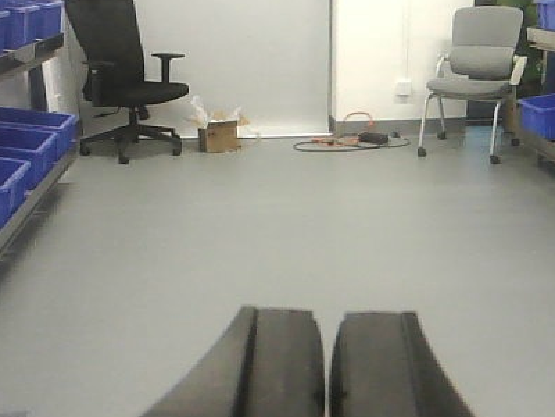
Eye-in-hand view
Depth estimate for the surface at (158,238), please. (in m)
It's about 2.847 meters away.

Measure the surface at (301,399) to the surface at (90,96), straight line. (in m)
They're about 4.035 meters apart.

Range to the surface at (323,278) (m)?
2.413 meters or so.

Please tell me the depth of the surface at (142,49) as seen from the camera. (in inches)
Close to 162.5 inches.

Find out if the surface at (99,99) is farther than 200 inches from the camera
no

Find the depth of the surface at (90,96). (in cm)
I'd say 393.2 centimeters.

